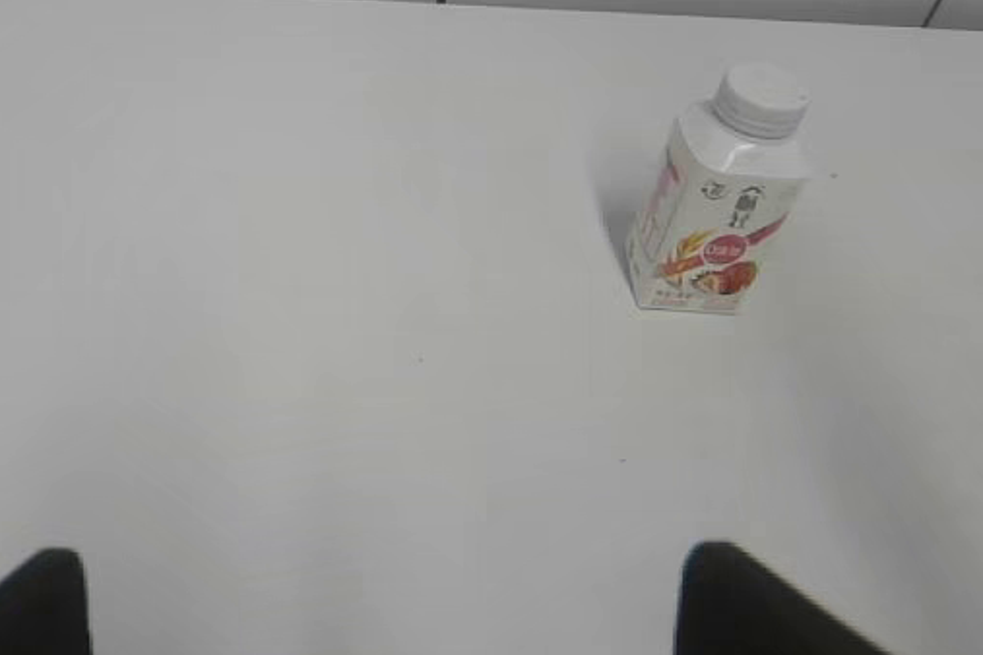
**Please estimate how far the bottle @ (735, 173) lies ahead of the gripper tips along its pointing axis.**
That'd be 34.1 cm.

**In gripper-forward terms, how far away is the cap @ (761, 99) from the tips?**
The cap @ (761, 99): 34.3 cm.

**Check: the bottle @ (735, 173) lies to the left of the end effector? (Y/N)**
N

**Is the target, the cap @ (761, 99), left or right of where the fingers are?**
That's right.

